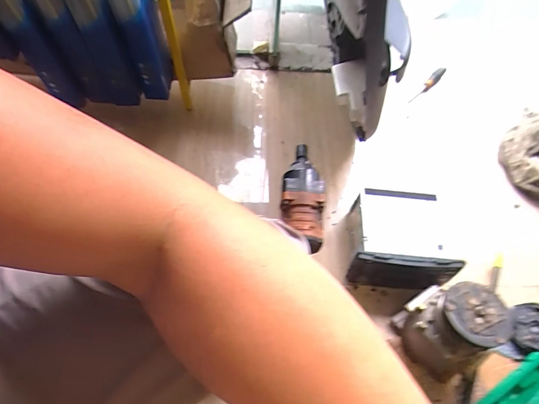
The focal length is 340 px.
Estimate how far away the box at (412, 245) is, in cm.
75.0
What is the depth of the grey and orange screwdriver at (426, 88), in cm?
109.0
